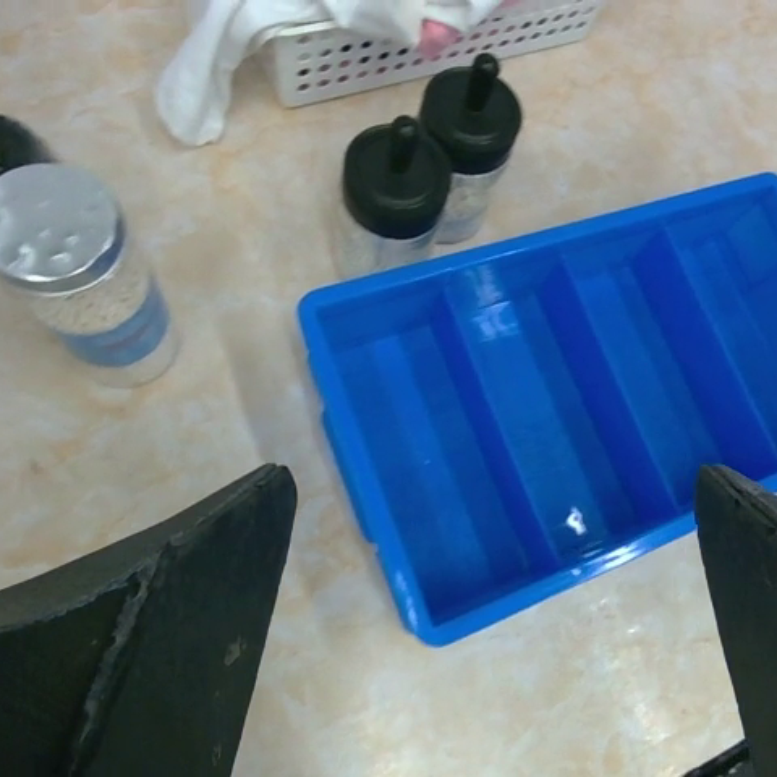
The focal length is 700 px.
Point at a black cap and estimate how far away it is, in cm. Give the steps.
Pixel: (471, 109)
Edges: (449, 70), (497, 167)
Size in the image = sqrt((497 - 449)^2 + (167 - 70)^2) = 108 px
Real size: about 6.5 cm
Distance = focal length * real size / size in the image = 700 * 6.5 / 108 = 42.1 cm
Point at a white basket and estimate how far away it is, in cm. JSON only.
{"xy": [324, 63], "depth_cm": 47.8}
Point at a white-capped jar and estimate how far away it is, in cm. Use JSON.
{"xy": [47, 225], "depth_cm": 29.4}
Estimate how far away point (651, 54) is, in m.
0.61
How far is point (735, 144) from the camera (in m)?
0.60
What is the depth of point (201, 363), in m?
0.44
